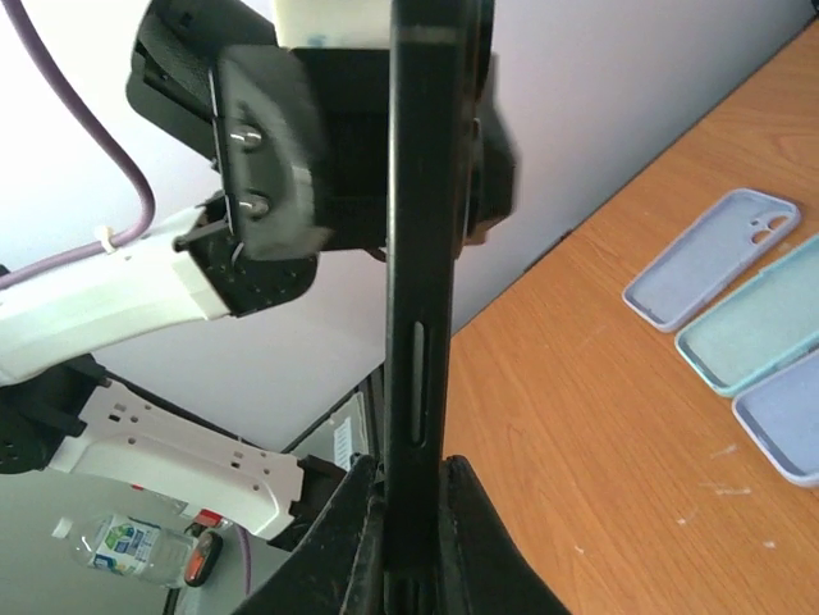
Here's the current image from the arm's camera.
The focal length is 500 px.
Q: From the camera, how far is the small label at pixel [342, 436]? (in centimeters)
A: 75.9
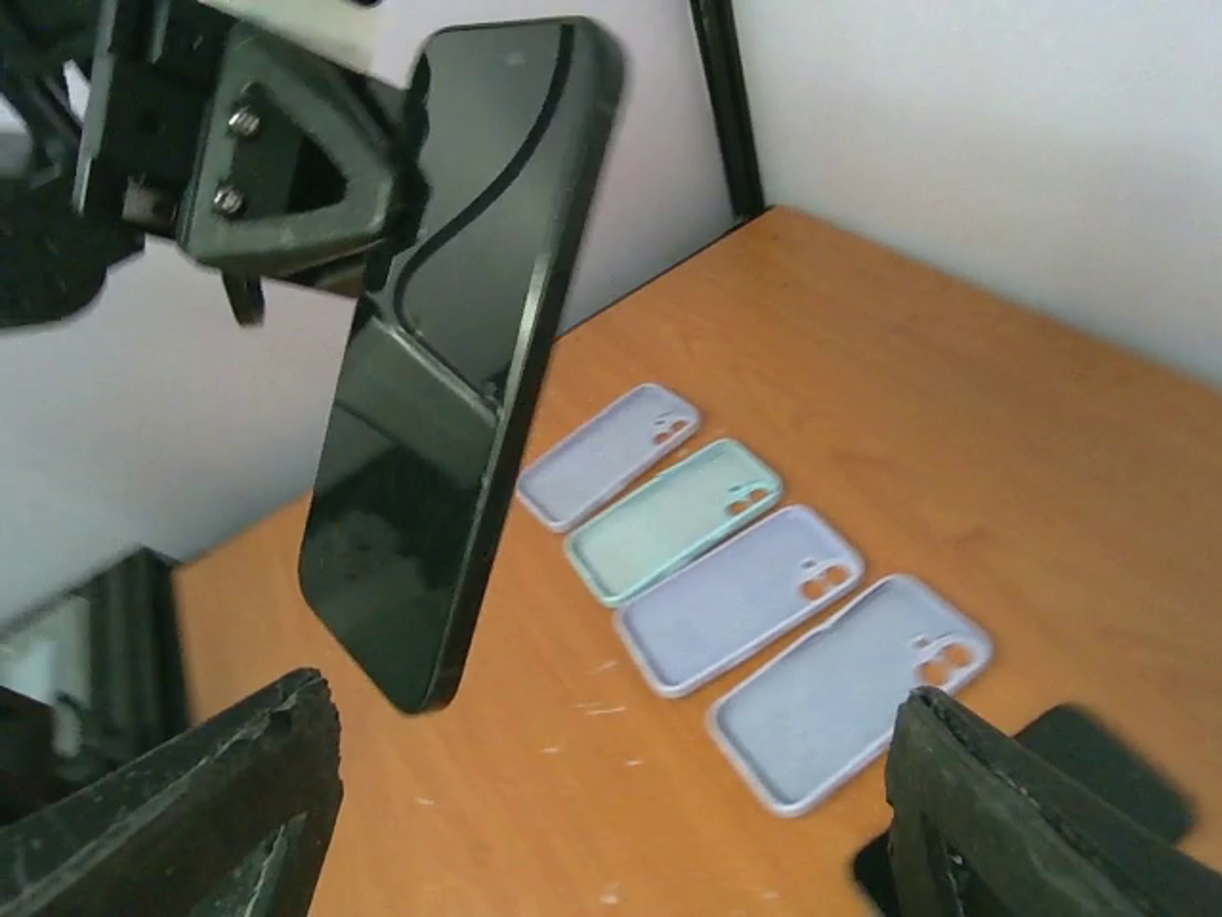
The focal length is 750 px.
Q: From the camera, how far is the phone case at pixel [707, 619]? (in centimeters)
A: 47.8
